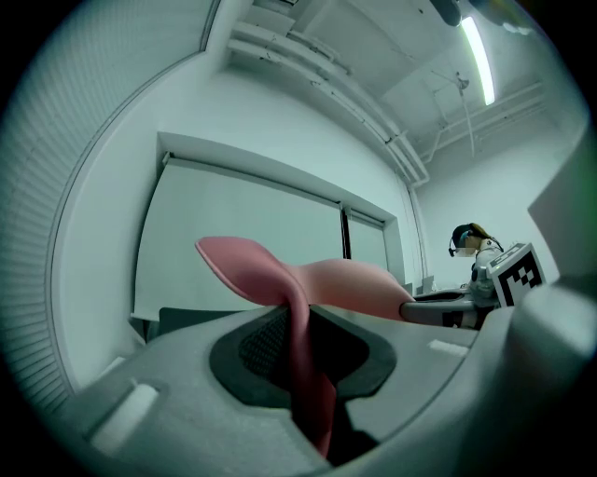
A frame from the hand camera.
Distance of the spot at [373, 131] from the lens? Looks like 140.0 centimetres.
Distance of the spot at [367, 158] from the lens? Looks like 148.5 centimetres.
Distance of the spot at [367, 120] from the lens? Looks like 127.1 centimetres.
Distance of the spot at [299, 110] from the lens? Looks like 103.7 centimetres.
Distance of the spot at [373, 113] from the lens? Looks like 121.1 centimetres.
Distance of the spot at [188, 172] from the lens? Looks like 62.8 centimetres.
